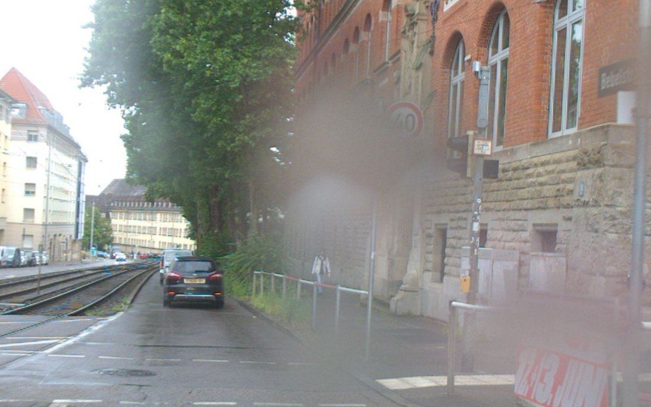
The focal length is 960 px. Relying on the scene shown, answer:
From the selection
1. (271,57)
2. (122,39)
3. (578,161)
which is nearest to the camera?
(578,161)

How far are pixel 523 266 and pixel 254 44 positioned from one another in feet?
73.6

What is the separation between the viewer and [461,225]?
70.2 feet

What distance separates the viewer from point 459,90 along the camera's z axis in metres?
23.6

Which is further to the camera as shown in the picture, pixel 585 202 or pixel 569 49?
pixel 569 49

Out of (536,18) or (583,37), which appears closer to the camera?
(583,37)

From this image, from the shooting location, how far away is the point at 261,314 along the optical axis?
24805 millimetres

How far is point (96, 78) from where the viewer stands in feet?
166

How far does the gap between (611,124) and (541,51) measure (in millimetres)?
3683

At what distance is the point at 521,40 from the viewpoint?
18.5m

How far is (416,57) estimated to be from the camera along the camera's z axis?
26083 mm

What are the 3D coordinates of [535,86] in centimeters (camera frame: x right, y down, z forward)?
(375, -200, 1761)

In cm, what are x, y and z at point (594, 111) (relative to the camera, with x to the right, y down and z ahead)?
(410, -133, 1506)

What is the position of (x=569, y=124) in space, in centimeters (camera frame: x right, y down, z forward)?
(417, -127, 1683)

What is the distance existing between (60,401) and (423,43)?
19.3 m

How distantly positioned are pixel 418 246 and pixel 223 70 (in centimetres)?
1484

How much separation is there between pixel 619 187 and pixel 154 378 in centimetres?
719

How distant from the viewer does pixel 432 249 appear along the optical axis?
23.7m

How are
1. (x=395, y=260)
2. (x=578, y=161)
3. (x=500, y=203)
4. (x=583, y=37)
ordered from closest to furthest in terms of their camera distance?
1. (x=578, y=161)
2. (x=583, y=37)
3. (x=500, y=203)
4. (x=395, y=260)

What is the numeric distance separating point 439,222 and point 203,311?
721 centimetres

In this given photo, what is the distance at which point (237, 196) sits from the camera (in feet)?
158

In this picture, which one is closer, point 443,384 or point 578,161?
point 443,384

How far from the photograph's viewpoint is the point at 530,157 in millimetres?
17506
